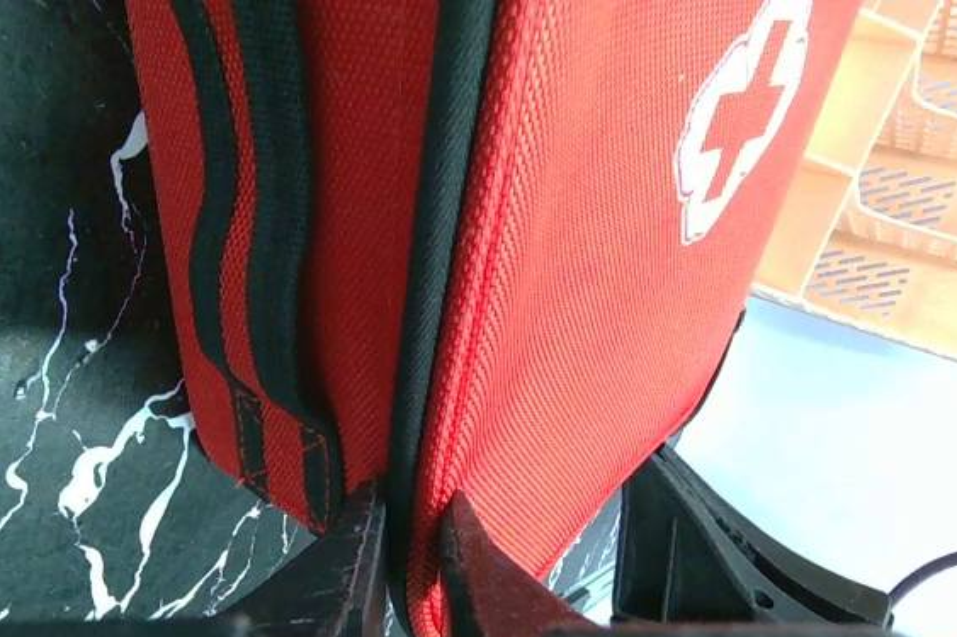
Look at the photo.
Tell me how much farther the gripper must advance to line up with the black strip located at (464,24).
Roughly 1.0 cm.
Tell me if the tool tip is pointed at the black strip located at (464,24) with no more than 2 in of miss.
no
